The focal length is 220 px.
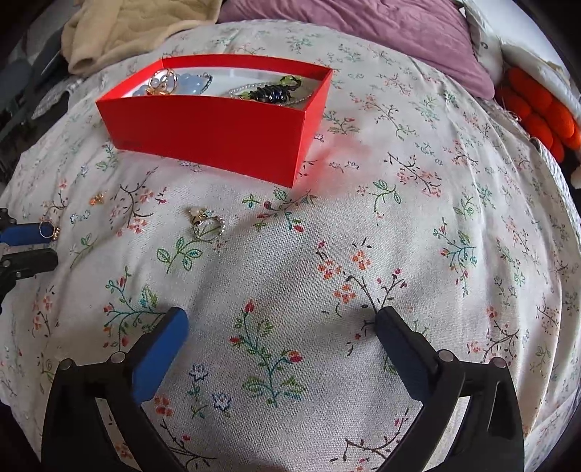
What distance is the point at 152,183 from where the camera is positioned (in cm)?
13.1

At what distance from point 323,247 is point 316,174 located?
0.187 feet

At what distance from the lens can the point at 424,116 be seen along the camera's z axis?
0.655ft

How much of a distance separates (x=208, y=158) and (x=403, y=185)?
139 millimetres

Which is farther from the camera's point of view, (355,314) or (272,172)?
(272,172)

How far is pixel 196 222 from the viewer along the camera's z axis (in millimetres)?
122

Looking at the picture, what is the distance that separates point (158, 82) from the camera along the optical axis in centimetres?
13.9

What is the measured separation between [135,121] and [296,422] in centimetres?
21.0

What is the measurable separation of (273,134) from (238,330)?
101mm

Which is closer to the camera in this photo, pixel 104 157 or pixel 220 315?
pixel 220 315

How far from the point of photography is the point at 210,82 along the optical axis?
0.14 meters

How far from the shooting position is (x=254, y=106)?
9.6cm

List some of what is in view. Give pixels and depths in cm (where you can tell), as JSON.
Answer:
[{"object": "floral sheet", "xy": [363, 217], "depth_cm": 12.4}, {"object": "beige blanket", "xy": [120, 32]}, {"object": "purple pillow", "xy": [363, 32]}, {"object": "pearl ring", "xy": [206, 223]}]

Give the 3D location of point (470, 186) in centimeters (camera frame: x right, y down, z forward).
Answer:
(18.0, -5.7, 15.3)

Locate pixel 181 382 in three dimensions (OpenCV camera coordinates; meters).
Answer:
(-0.049, 0.065, 0.083)

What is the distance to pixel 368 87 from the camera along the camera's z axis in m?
0.21

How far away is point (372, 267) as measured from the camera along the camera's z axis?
11.1cm

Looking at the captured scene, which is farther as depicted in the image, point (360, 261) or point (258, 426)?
point (360, 261)
